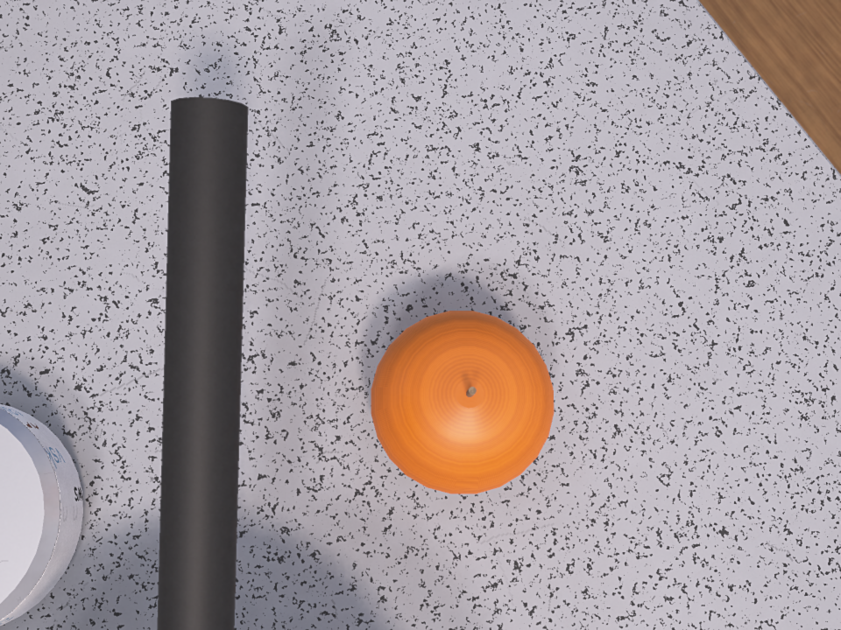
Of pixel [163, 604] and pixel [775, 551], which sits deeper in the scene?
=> Comparing how far pixel [163, 604] and pixel [775, 551] are from the camera, the farther is pixel [775, 551].
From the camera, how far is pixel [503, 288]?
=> From where the picture was taken, pixel [503, 288] is about 15.1 inches away.
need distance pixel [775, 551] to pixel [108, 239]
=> Between pixel [775, 551] and pixel [108, 239], the distance is 11.4 inches.
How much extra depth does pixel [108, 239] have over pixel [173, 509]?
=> The difference in camera distance, pixel [108, 239] minus pixel [173, 509], is 4.6 inches.
